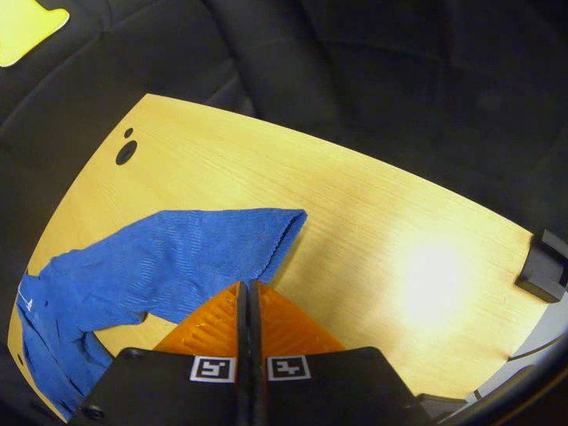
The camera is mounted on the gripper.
The 3D distance between pixel (x=277, y=49) and pixel (x=168, y=71) comes to 28 centimeters.
The distance from the camera to pixel (x=277, y=49) is 50 centimeters.
From the lens, pixel (x=168, y=71) is about 46 centimeters away.
